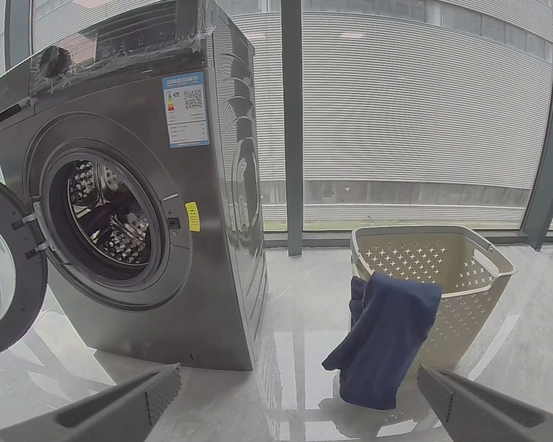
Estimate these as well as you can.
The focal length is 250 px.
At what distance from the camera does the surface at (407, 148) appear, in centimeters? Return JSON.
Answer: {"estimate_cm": 110.9}
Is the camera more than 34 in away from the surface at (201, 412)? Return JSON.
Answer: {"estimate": false}
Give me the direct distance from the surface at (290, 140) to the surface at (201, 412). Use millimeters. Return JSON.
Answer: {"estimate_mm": 962}
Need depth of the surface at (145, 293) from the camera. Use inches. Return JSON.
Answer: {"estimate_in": 21.2}
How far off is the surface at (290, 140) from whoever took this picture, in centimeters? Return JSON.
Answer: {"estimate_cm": 98.8}
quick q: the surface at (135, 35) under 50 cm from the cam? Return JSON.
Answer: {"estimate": true}
